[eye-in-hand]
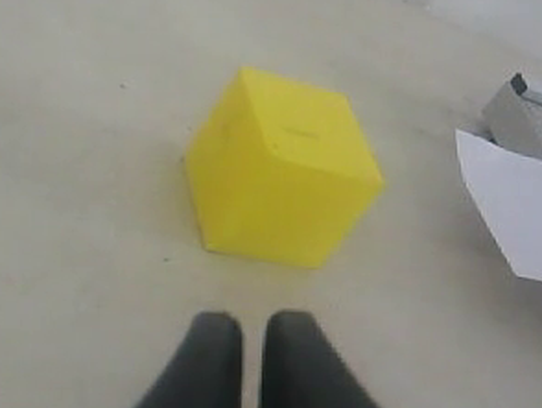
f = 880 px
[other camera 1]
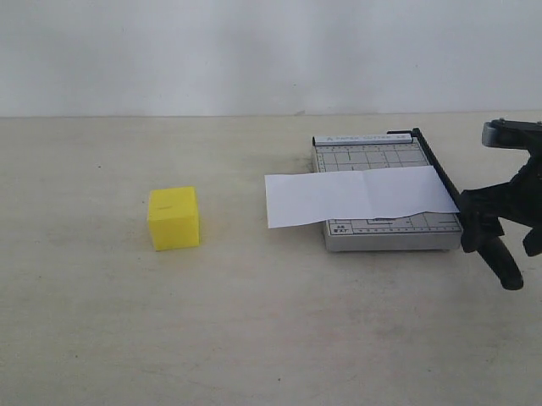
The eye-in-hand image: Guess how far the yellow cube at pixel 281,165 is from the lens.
approx. 14.3 inches
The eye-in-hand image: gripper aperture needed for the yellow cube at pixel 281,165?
approx. 3.7 inches
